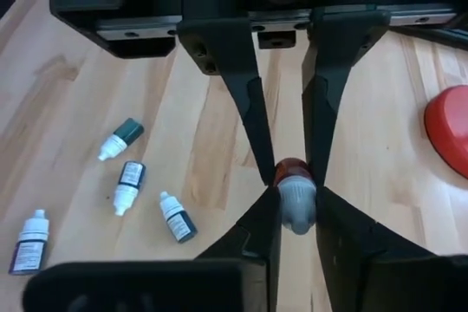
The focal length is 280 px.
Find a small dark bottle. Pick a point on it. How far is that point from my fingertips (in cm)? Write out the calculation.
Where the fingertips would meet: pixel (303, 202), depth ≈ 10.9 cm
Small dark bottle: pixel (28, 259), depth ≈ 20.5 cm
Forward = object depth - fingertip depth = 20.5 - 10.9 = 9.6 cm
Right of the fingertips ≈ -19.2 cm
Down from the fingertips ≈ 5.9 cm
Total distance = √(forward² + right² + down²) = √(9.6² + (-19.2)² + 5.9²) = 22.3 cm
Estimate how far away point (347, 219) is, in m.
0.079
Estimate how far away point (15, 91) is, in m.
0.275
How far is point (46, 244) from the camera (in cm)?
22.6
